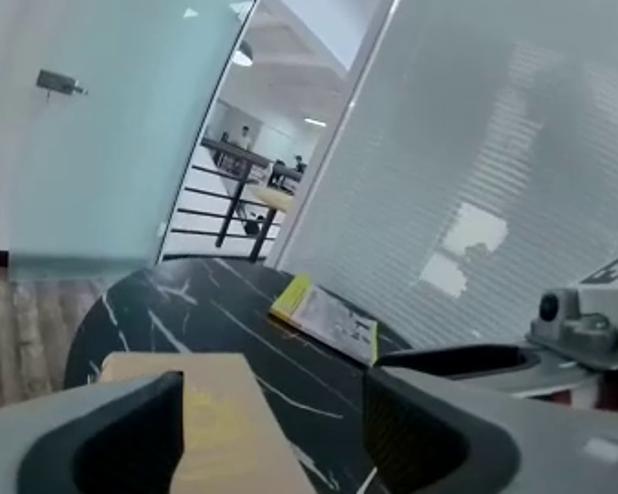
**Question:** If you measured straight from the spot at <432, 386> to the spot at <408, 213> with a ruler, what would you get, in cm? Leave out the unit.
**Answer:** 81.3

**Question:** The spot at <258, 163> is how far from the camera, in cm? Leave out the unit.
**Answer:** 219.3

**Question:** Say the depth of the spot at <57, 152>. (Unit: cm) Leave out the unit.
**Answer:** 91.7

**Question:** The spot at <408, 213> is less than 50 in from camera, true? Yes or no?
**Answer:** Yes.

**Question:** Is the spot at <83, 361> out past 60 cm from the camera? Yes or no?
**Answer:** No.

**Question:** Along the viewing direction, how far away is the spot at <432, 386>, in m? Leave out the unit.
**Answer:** 0.070

